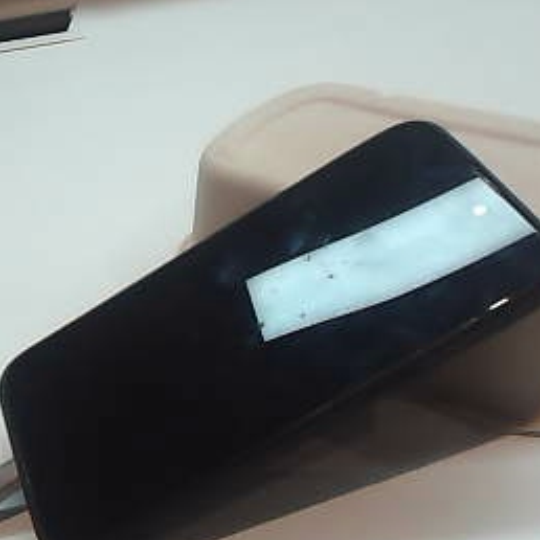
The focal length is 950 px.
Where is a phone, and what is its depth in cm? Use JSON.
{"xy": [398, 256], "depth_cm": 26.6}
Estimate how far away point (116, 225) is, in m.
0.423
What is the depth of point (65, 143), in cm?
50.4
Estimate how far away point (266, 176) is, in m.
0.328
